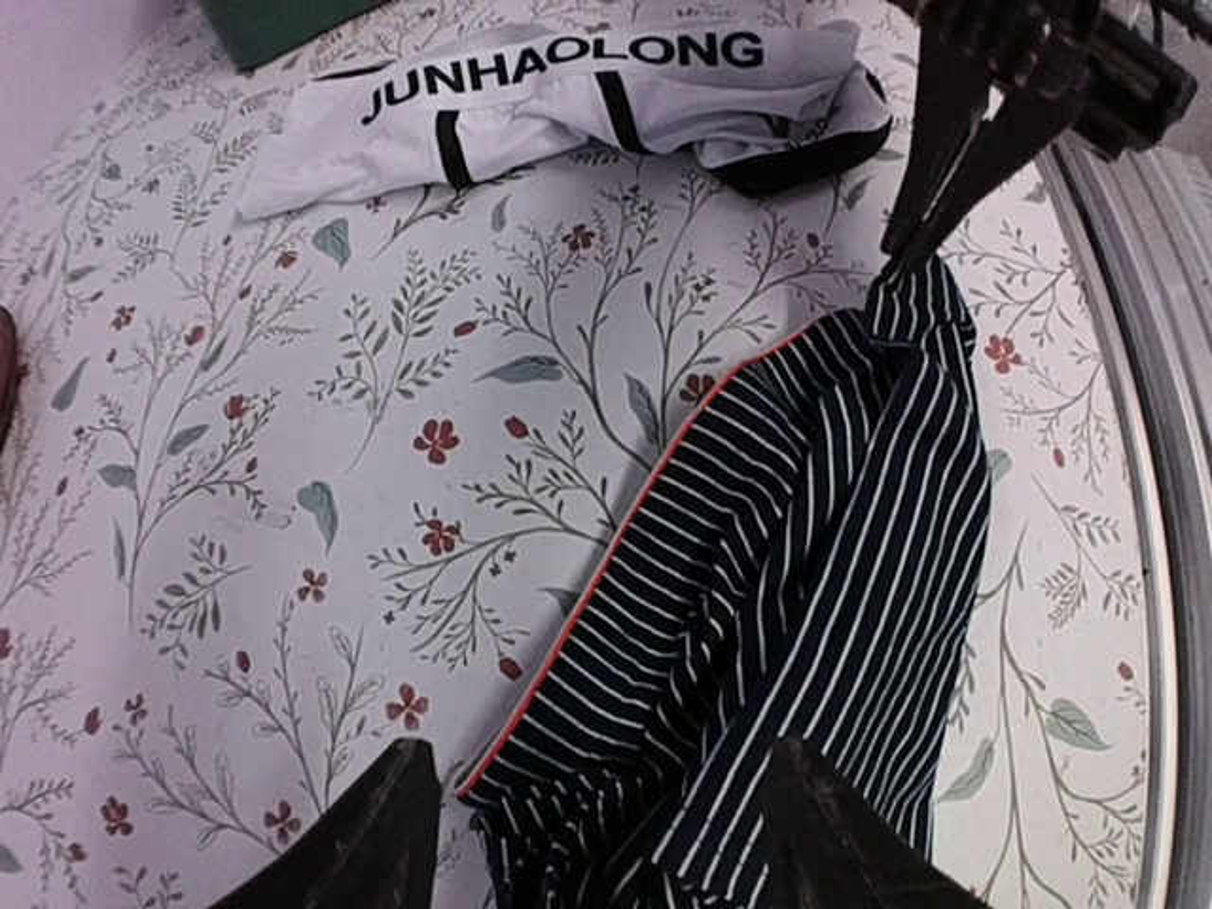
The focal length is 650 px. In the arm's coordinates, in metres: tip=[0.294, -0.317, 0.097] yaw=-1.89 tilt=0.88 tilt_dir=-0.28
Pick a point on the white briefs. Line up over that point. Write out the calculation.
White briefs: at (569, 105)
Spot straight below the gripper: (615, 751)
Gap right in the image ≈ -0.018 m
Gap up in the image ≈ 0.252 m
Image right, in the arm's axes = (cos(yaw), sin(yaw)) = (cos(-1.89), sin(-1.89)) = (-0.314, -0.949)
Image up, in the arm's axes = (-sin(yaw), cos(yaw)) = (0.949, -0.314)
Move = gap right × image right + gap up × image up = -0.018 × (-0.314, -0.949) + 0.252 × (0.949, -0.314) = (0.245, -0.062) m
Target = tip + move = (0.294, -0.317) + (0.245, -0.062) = (0.539, -0.379) m
Length of the move = √(0.245² + (-0.062)²) = 0.253 m
Lined up before the move (within 0.02 m)? 0.253 ≥ 0.02, so no
